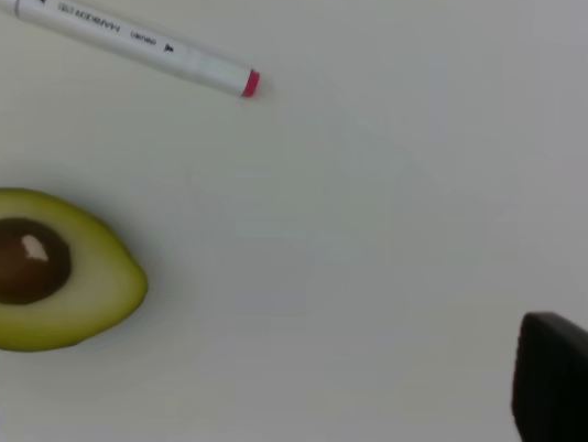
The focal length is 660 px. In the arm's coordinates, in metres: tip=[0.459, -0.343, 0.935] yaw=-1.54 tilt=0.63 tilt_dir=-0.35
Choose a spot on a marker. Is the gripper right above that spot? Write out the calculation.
Marker: pixel (98, 27)
Spot straight below the gripper: (133, 325)
Error right in the picture ≈ -0.021 m
Error up in the picture ≈ 0.144 m
Picture right, in the arm's axes = (cos(yaw), sin(yaw)) = (cos(-1.54), sin(-1.54)) = (0.031, -1.000)
Picture up, in the arm's axes = (-sin(yaw), cos(yaw)) = (1.000, 0.031)
Move = error right × picture right + error up × picture up = -0.021 × (0.031, -1.000) + 0.144 × (1.000, 0.031) = (0.143, 0.025) m
Target = tip + move = (0.459, -0.343) + (0.143, 0.025) = (0.602, -0.318) m
Distance to move = √(0.143² + 0.025²) = 0.145 m
Lined up (within 0.02 m)? 0.145 ≥ 0.02, so no
